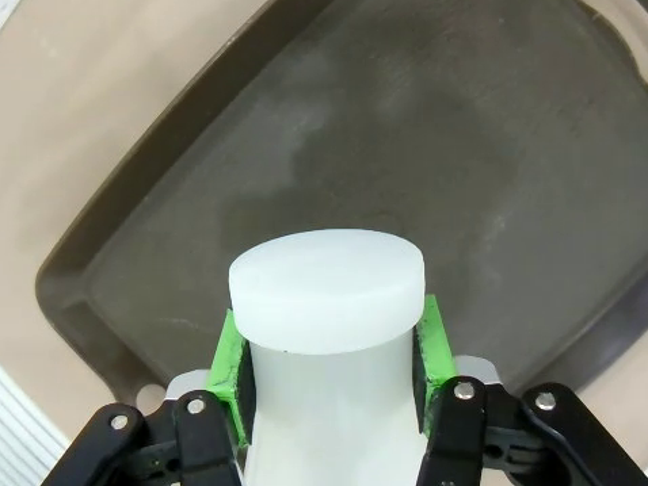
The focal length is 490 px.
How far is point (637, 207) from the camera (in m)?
0.261
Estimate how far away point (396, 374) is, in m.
0.123
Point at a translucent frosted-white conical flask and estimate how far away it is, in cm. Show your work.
Position in the image: (326, 278)
Edge pixels: (253, 372), (410, 371)
Size in the image = sqrt((410 - 253)^2 + (372 - 371)^2) = 157 px
Physical size: about 4.2 cm
Distance from the camera = focal length * physical size / size in the image = 490 * 4.2 / 157 = 13.1 cm
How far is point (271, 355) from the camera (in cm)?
12.0
